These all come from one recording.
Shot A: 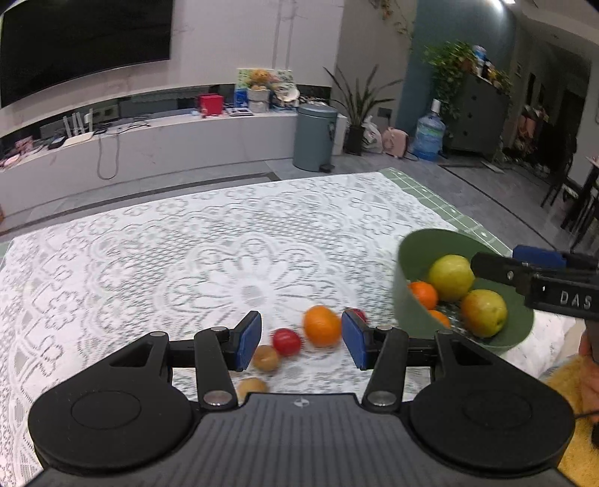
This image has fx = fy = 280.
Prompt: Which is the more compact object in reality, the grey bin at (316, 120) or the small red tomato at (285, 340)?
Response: small red tomato

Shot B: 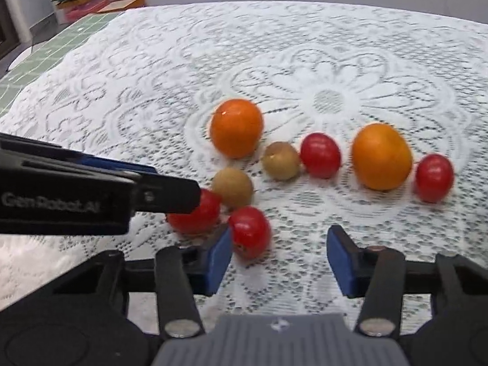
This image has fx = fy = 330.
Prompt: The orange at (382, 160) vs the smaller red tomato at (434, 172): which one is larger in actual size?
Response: orange

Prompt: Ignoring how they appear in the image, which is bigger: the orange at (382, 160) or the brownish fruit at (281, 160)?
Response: orange

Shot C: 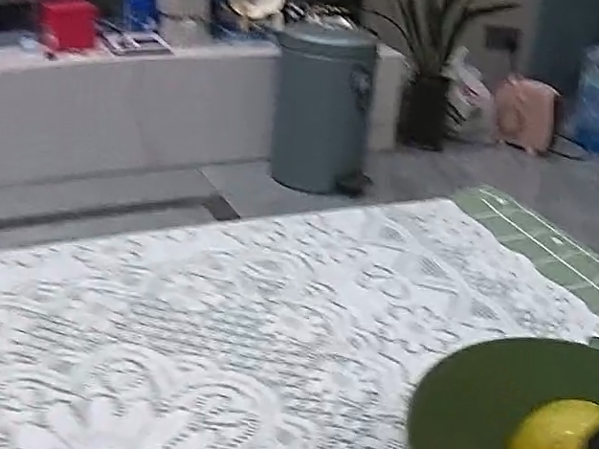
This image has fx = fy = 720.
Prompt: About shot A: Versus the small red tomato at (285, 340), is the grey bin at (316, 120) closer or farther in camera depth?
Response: farther

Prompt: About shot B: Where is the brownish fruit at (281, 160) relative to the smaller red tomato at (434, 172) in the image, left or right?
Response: left

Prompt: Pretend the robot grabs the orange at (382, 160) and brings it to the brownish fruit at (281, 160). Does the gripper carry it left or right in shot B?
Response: left

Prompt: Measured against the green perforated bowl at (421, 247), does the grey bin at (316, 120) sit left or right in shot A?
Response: left

